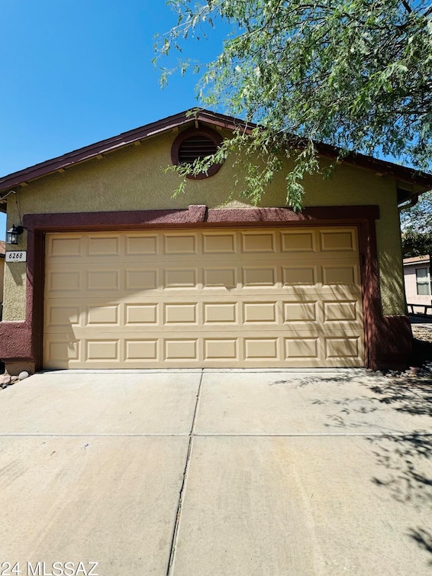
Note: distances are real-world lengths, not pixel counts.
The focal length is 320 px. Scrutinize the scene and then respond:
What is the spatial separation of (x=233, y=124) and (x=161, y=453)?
5216mm

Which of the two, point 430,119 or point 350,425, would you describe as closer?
point 350,425

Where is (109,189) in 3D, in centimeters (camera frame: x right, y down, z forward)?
(-201, -188, 595)

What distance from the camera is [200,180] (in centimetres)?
588

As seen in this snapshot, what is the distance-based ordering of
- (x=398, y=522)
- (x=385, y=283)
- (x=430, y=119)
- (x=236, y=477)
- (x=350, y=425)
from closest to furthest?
(x=398, y=522), (x=236, y=477), (x=350, y=425), (x=430, y=119), (x=385, y=283)

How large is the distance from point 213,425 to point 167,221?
3.60 m

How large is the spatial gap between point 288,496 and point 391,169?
534 centimetres

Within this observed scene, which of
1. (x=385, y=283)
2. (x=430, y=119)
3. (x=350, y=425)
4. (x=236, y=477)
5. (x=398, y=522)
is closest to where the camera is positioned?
(x=398, y=522)

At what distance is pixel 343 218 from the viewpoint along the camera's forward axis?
5.80 meters

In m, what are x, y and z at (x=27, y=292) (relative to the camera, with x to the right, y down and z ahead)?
(-3.47, 0.08, 5.87)

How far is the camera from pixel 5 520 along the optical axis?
92.7 inches

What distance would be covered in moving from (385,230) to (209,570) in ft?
18.5

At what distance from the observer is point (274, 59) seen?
4196 millimetres

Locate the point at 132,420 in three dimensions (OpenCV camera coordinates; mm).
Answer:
(-1009, 1585, 3933)

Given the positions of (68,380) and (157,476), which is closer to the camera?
(157,476)

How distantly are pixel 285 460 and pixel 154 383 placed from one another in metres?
2.75

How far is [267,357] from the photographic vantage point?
5.99 m

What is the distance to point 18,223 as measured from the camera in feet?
19.6

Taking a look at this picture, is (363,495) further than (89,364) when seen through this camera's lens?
No

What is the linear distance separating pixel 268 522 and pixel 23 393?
13.8 ft

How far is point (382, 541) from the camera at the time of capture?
217 centimetres

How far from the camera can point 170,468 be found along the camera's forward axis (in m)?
2.95

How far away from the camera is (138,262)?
608cm
